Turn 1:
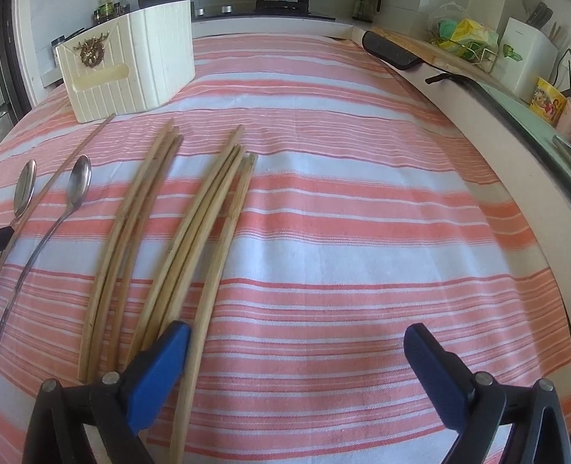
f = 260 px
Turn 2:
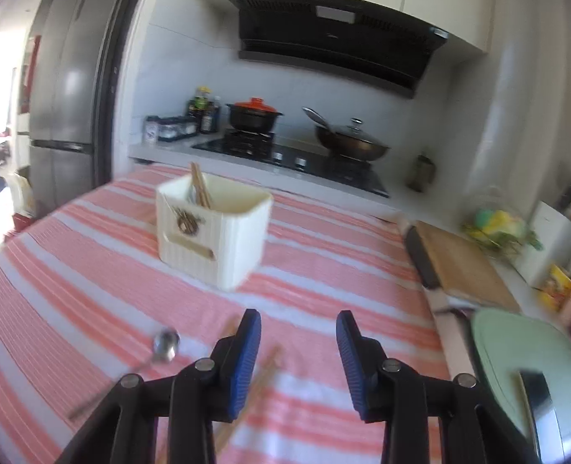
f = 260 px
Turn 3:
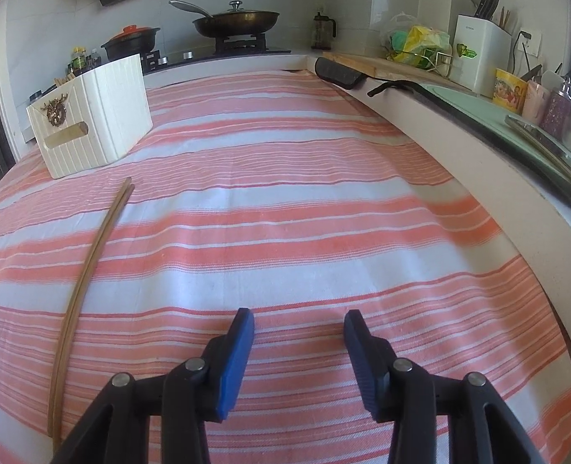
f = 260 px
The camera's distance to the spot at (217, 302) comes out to 5.0 inches.
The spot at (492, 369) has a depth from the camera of 3.4 inches.
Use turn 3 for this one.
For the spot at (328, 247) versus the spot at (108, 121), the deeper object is the spot at (108, 121).
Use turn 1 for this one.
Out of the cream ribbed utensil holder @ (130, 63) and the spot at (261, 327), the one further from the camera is the cream ribbed utensil holder @ (130, 63).
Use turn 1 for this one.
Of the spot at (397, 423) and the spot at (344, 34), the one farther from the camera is the spot at (344, 34).
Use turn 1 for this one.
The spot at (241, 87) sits 10.5 inches from the camera.
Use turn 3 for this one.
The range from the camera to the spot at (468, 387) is 2.1 inches.
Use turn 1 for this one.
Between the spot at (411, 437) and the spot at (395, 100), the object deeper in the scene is the spot at (395, 100).
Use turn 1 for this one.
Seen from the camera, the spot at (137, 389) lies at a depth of 2.3 inches.
